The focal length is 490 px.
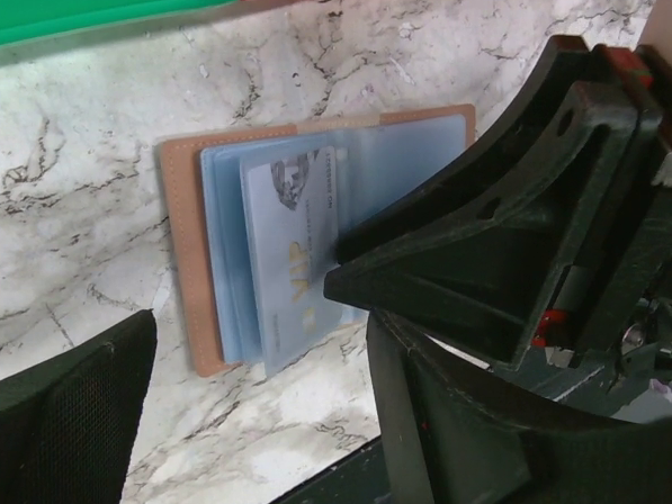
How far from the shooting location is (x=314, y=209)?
0.703 ft

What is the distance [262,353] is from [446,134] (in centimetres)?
14.2

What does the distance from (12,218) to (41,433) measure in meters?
0.118

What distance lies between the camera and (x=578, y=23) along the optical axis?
0.291m

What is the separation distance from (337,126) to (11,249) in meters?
0.141

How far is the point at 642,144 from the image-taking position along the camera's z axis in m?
0.135

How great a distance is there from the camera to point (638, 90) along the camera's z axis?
141mm

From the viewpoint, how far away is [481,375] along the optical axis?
0.097 m

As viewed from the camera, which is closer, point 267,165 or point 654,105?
point 654,105

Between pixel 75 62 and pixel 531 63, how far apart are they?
0.232 m

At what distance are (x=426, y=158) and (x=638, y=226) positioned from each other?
0.120 m

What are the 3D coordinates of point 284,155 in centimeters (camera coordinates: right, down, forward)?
(-2.2, -4.0, 20.1)

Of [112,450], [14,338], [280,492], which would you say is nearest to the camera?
[112,450]

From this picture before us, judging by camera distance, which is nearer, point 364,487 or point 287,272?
point 287,272

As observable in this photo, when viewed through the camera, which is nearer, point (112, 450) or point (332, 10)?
point (112, 450)

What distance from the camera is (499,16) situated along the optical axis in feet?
0.843

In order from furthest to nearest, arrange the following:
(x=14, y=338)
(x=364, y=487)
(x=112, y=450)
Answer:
(x=364, y=487) → (x=14, y=338) → (x=112, y=450)

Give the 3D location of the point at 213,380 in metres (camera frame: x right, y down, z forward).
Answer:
(-0.057, 0.060, 0.221)

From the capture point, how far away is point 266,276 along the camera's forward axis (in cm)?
20.4

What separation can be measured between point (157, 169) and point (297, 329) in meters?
0.095

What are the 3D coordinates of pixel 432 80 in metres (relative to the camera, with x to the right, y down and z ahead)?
(0.046, -0.084, 0.245)

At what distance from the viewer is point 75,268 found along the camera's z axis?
17.5cm

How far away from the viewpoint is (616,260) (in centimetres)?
15.5
